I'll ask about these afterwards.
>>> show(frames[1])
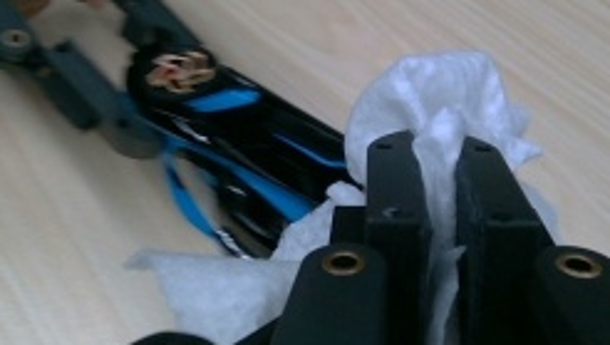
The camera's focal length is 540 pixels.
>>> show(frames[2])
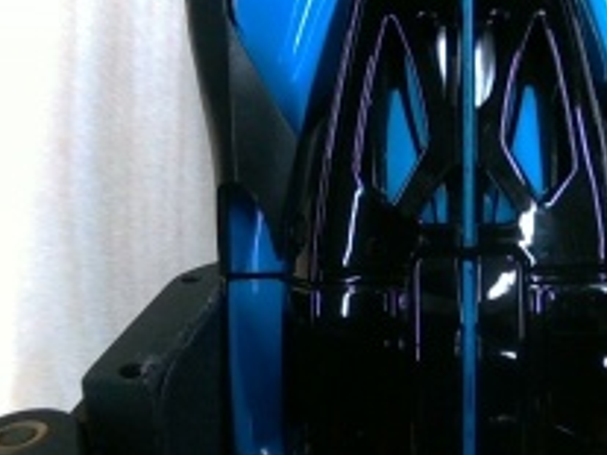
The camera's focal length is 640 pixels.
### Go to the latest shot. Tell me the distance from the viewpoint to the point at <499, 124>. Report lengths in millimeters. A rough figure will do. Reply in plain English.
Seen from the camera, the point at <499, 124> lies at a depth of 66mm.

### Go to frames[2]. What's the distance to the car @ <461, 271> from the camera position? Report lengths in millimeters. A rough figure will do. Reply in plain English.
The camera sees the car @ <461, 271> at a depth of 67mm.

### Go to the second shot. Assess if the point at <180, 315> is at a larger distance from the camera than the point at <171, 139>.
no

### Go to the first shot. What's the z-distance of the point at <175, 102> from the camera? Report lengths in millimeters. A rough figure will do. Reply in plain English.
The scene depth at the point at <175, 102> is 145mm.

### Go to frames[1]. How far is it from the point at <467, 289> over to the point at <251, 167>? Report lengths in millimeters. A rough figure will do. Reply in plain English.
As the crow flies, the point at <467, 289> to the point at <251, 167> is 79mm.

